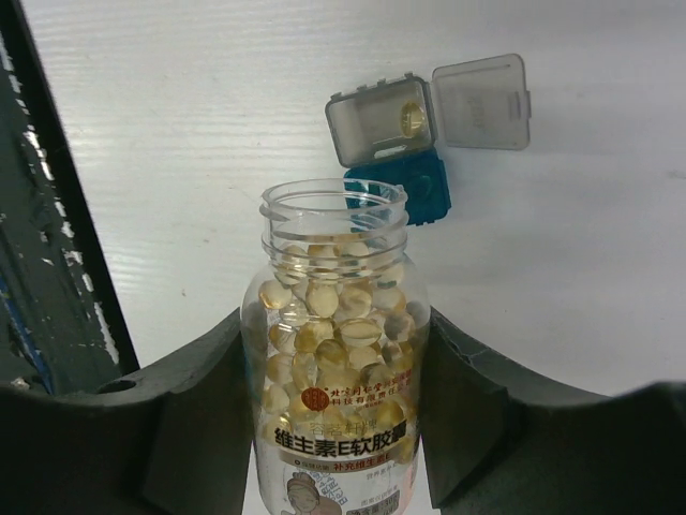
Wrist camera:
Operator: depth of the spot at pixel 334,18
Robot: About 0.161 meters.
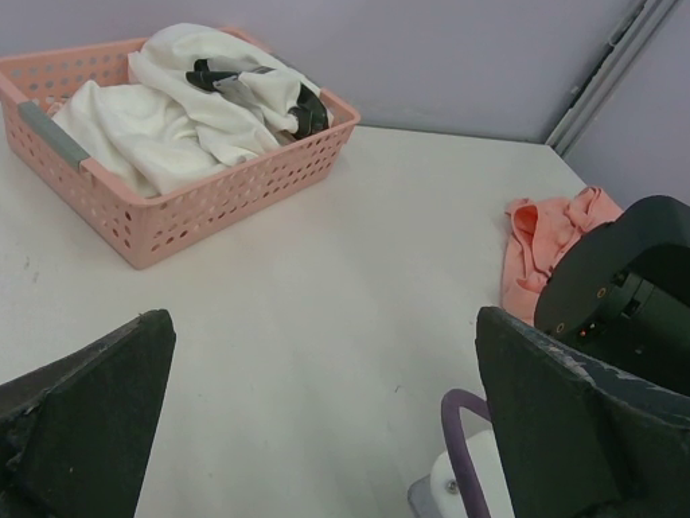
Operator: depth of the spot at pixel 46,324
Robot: About 0.367 meters.
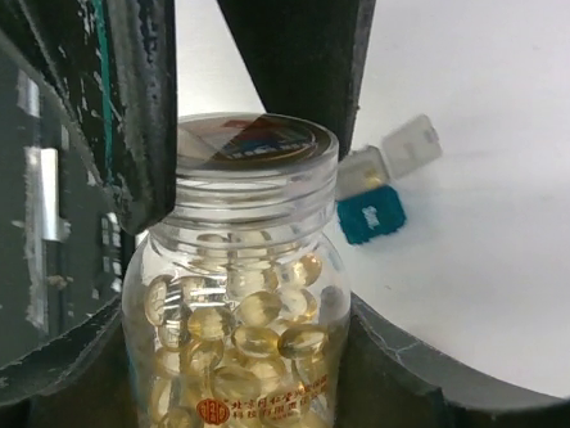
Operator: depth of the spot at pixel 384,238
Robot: About 0.338 meters.
